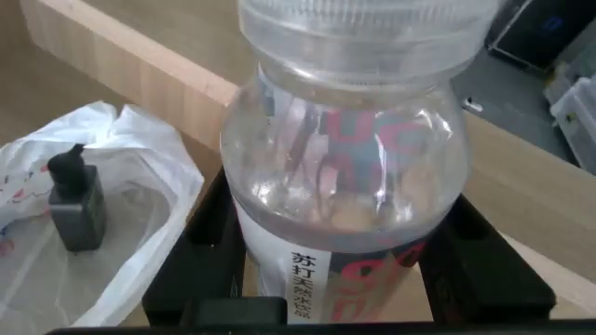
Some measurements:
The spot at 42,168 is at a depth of 0.36 m.
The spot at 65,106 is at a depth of 0.52 m.
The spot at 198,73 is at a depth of 0.27 m.
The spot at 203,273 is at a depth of 0.07 m.
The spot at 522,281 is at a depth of 0.07 m.
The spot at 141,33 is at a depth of 0.28 m.
